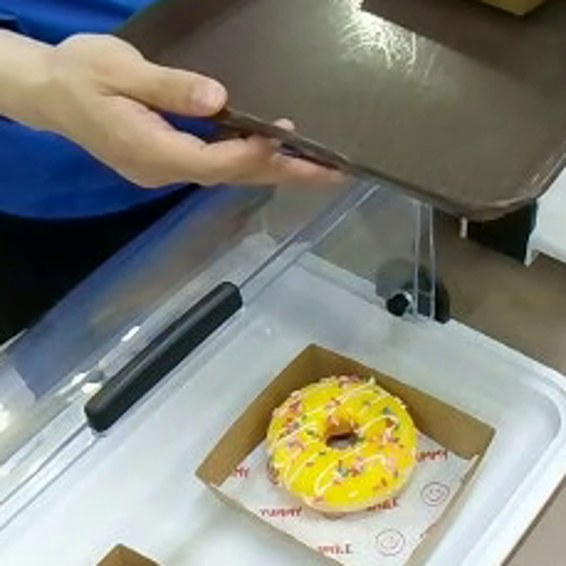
Operator: I'm about to grab the yellow donut at (342, 438). How wide is it (centimetres)?
Robot: Approx. 9.1 cm
